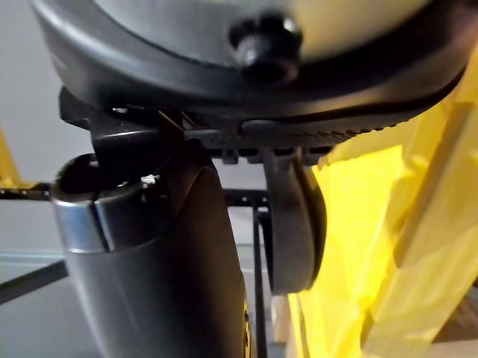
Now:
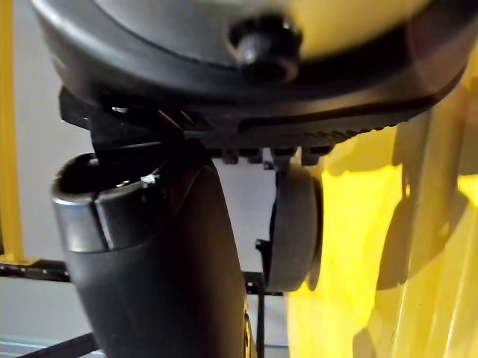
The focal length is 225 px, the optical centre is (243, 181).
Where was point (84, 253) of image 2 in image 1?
on the gripper
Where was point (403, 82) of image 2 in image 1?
on the gripper
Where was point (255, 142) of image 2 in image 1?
on the gripper
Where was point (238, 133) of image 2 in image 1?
on the gripper
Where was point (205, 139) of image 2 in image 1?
on the gripper
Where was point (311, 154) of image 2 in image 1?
on the gripper
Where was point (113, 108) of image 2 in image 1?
on the gripper
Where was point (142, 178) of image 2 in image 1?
on the gripper
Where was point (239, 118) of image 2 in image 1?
on the gripper
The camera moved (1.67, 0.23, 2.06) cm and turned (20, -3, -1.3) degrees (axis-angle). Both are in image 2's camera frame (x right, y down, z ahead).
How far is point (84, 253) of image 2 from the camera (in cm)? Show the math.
In image 1: it moves with the camera, so can't triangulate
Depth by eye: about 5.5 cm
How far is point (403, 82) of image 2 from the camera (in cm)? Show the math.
In image 1: it moves with the camera, so can't triangulate
Depth by eye: about 5.3 cm
